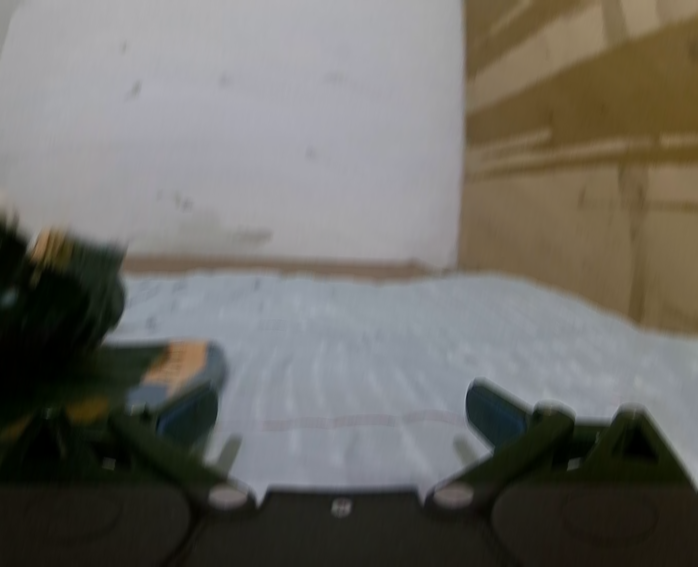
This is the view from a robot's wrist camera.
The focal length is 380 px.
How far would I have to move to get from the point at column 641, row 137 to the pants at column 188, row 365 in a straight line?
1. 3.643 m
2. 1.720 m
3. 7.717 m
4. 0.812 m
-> 4.
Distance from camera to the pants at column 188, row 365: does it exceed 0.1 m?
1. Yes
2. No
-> 1.
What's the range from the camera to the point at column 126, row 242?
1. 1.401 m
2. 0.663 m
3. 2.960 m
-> 1.
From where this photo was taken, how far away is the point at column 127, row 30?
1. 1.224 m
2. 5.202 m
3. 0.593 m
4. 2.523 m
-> 1.
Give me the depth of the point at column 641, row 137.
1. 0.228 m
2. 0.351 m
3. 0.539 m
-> 3.
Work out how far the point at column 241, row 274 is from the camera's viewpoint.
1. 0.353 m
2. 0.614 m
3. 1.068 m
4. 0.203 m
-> 2.
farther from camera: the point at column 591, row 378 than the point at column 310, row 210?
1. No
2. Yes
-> 1.
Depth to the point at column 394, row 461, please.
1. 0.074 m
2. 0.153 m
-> 2.
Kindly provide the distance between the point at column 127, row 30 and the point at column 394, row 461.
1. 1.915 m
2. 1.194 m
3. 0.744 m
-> 1.
